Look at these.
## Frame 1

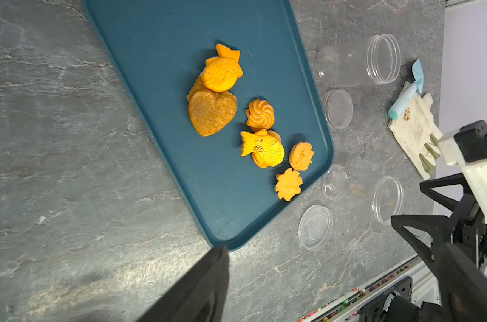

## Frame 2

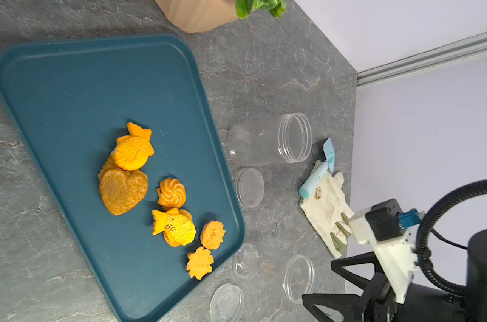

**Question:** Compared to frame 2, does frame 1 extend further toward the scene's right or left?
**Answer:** Left

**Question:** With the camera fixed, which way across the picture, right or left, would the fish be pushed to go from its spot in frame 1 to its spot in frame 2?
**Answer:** Left

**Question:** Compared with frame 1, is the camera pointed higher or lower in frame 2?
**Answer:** Higher

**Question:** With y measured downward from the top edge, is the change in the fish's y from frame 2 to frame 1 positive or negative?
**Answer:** Negative

